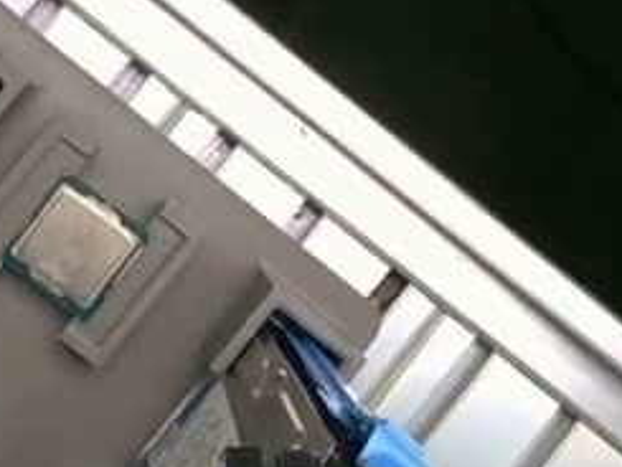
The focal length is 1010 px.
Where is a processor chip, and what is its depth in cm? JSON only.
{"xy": [79, 244], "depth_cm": 33.7}
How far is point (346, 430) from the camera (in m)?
0.213
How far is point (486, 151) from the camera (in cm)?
119.7
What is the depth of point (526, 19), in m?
1.201
